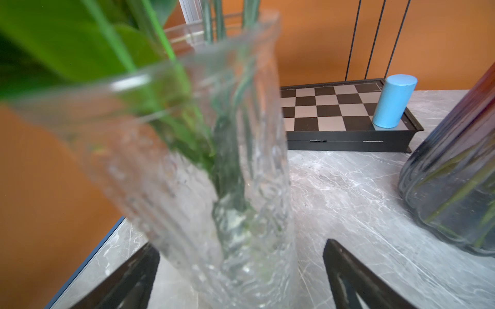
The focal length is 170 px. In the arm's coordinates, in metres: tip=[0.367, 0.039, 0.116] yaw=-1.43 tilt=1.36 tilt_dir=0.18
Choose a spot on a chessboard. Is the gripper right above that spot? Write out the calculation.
Chessboard: at (335, 106)
Going straight down, the gripper lands at: (259, 302)
Error right in the picture ~ 0.152 m
Error up in the picture ~ 0.231 m
Picture right, in the arm's axes = (cos(yaw), sin(yaw)) = (cos(-1.43), sin(-1.43)) = (0.140, -0.990)
Picture up, in the arm's axes = (-sin(yaw), cos(yaw)) = (0.990, 0.140)
Move = error right * picture right + error up * picture up = 0.152 * (0.140, -0.990) + 0.231 * (0.990, 0.140) = (0.250, -0.118) m
Target = tip + move = (0.367, 0.039) + (0.250, -0.118) = (0.617, -0.079) m
Length of the move = sqrt(0.250**2 + (-0.118)**2) = 0.276 m
Lined up (within 0.02 m)? 0.276 >= 0.02, so no
